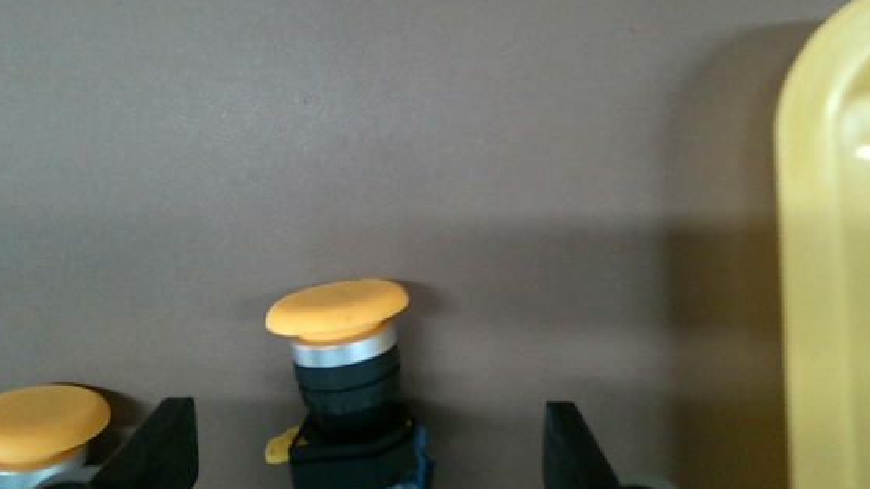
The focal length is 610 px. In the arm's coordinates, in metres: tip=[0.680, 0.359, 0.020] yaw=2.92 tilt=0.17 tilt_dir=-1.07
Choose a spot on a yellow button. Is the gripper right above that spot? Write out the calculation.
Yellow button: at (24, 428)
Going straight down, the gripper lands at: (377, 414)
Offset right in the picture ≈ -0.102 m
Offset up in the picture ≈ -0.004 m
Picture right, in the arm's axes = (cos(yaw), sin(yaw)) = (cos(2.92), sin(2.92)) = (-0.976, 0.220)
Picture up, in the arm's axes = (-sin(yaw), cos(yaw)) = (-0.220, -0.976)
Move = offset right · picture right + offset up · picture up = -0.102 · (-0.976, 0.220) + (-0.004) · (-0.220, -0.976) = (0.100, -0.019) m
New position = tip + move = (0.680, 0.359) + (0.100, -0.019) = (0.780, 0.340) m
Distance to move = √(0.100² + (-0.019)²) = 0.102 m
Lined up (within 0.02 m)? 0.102 ≥ 0.02, so no
